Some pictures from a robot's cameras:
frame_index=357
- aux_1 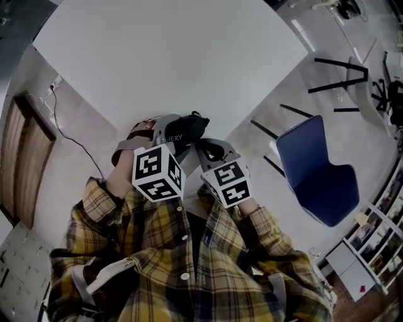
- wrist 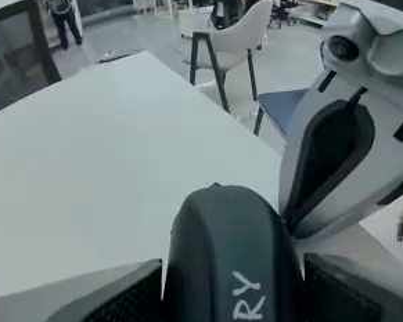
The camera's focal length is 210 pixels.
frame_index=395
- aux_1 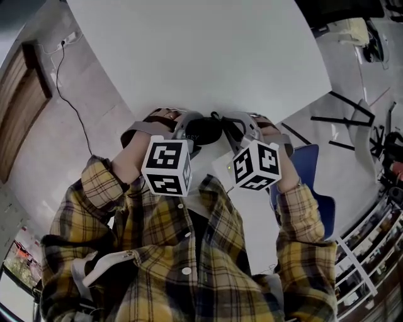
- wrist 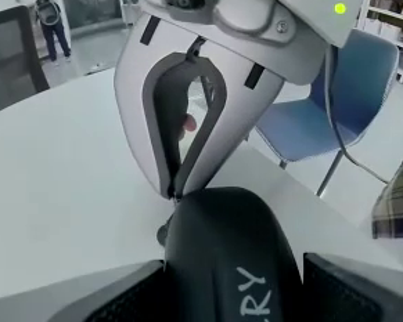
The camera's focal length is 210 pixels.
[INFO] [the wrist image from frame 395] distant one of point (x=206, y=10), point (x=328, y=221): Point (x=328, y=221)
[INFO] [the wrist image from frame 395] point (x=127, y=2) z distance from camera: 432.0 cm
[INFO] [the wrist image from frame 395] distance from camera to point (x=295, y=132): 81.4 cm
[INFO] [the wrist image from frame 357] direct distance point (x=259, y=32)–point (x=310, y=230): 128.6 cm
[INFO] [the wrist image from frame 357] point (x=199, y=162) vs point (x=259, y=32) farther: Point (x=259, y=32)
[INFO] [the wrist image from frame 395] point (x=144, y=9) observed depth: 9.6 cm
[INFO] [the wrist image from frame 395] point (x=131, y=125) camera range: 12.7 cm
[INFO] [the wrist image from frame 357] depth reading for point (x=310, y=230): 11.1 cm
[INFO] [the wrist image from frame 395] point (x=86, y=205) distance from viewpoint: 18.0 cm
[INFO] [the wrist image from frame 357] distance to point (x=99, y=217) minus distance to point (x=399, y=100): 10.5 cm
